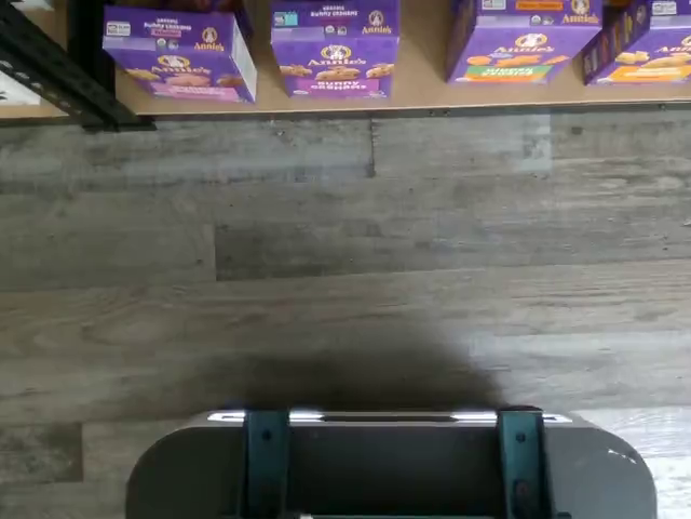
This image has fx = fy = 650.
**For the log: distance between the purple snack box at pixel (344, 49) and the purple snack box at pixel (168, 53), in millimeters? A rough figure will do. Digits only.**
190

